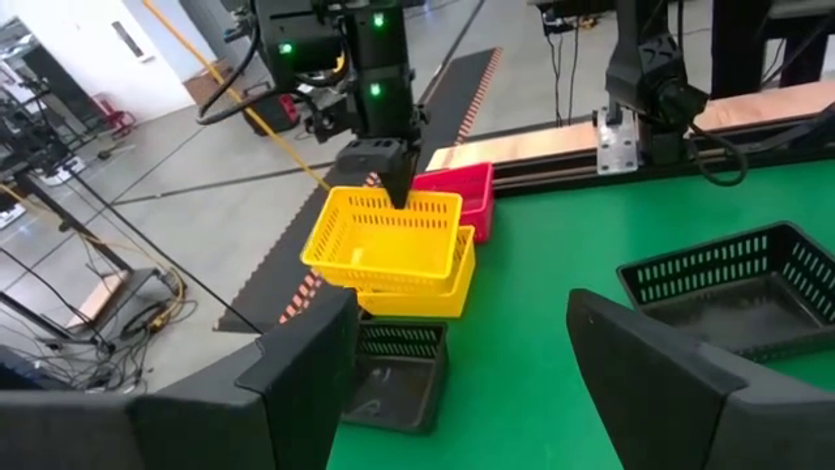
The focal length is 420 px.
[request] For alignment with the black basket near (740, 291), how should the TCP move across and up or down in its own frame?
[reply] Right by 29.3 cm, down by 12.8 cm
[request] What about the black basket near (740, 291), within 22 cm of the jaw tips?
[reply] Nope
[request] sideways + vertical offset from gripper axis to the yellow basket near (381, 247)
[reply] Left by 5.9 cm, down by 12.8 cm
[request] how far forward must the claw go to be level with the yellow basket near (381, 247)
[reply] 38.0 cm
